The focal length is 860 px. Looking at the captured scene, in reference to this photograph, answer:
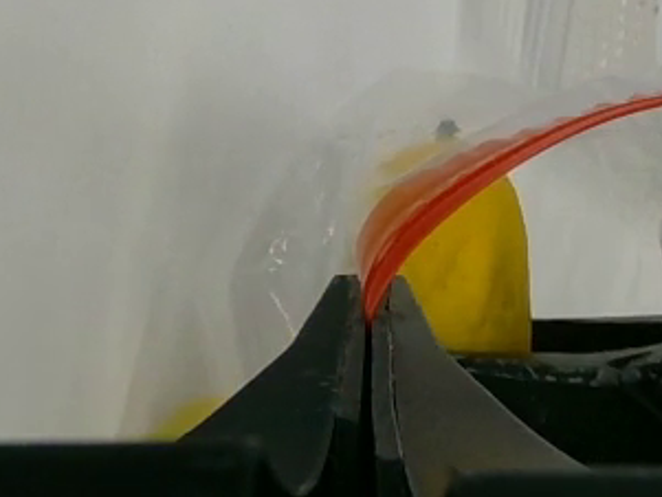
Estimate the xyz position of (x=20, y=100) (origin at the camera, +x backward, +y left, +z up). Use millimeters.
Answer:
(-314, 113, 54)

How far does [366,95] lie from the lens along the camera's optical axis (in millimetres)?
407

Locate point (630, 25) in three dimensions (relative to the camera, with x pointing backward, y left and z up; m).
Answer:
(-0.409, -0.147, 0.110)

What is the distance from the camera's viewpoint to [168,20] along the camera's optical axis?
0.354 m

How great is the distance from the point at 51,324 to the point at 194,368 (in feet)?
0.188

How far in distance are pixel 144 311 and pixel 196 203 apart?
49 millimetres

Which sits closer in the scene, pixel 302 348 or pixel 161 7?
pixel 302 348

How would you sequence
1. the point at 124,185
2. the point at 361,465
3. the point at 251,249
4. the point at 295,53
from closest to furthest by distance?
the point at 361,465
the point at 124,185
the point at 251,249
the point at 295,53

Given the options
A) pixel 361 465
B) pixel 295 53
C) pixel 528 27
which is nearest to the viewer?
pixel 361 465

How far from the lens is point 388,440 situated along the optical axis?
8.3 cm

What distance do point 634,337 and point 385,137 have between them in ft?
0.695

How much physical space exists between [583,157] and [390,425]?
0.431 m

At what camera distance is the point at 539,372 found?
17.5 cm

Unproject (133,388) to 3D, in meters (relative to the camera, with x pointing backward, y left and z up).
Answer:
(-0.322, 0.072, -0.051)

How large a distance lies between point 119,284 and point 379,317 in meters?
0.217

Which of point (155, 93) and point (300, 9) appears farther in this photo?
point (300, 9)

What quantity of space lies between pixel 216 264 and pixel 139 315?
0.038 m

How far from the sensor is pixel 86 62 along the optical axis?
0.331 meters

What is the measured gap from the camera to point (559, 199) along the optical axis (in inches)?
18.65

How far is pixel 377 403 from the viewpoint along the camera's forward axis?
0.094 metres

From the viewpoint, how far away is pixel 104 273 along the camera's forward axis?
1.057 feet

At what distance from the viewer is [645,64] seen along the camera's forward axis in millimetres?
384

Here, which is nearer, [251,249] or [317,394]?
[317,394]
